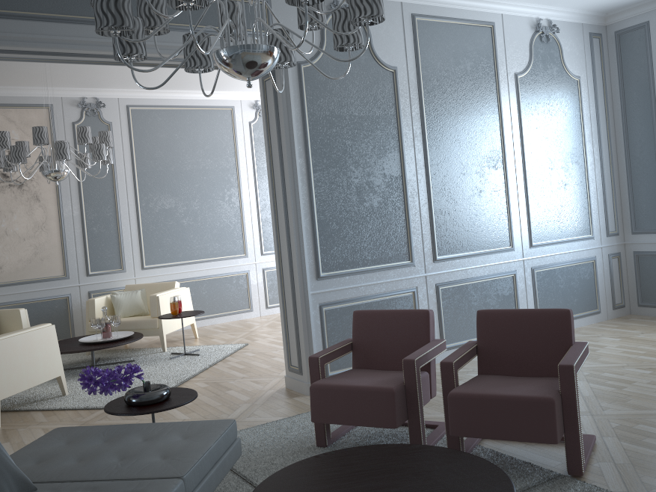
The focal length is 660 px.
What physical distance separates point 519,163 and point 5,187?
501 cm

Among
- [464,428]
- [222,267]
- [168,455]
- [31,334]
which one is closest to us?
[168,455]

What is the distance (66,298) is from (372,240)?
394 cm

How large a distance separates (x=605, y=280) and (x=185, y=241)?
14.8 feet

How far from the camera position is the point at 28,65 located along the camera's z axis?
19.5ft

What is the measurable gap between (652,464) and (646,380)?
4.38ft

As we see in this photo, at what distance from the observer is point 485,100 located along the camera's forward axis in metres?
5.19

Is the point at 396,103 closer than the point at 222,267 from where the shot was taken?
Yes

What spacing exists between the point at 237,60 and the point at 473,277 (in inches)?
132

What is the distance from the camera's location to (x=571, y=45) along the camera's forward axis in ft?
18.8

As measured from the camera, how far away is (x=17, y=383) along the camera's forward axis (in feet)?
14.7

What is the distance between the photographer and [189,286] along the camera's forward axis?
7713 mm

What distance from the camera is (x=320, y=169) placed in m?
4.40

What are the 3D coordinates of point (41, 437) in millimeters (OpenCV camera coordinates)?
(-1156, 773, 2720)

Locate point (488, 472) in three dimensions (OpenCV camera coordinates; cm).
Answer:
(55, 77, 227)

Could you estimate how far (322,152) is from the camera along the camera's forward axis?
4412mm

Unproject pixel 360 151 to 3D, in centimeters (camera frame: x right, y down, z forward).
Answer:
(22, -66, 457)

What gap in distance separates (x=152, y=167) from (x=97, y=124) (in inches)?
29.0

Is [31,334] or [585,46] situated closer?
[31,334]

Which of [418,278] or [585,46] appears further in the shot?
[585,46]

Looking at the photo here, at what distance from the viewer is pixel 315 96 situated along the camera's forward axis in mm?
4387

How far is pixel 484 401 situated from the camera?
2.76 m

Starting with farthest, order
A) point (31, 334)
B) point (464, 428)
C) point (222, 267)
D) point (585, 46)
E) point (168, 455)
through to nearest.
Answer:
point (222, 267) > point (585, 46) > point (31, 334) > point (464, 428) > point (168, 455)
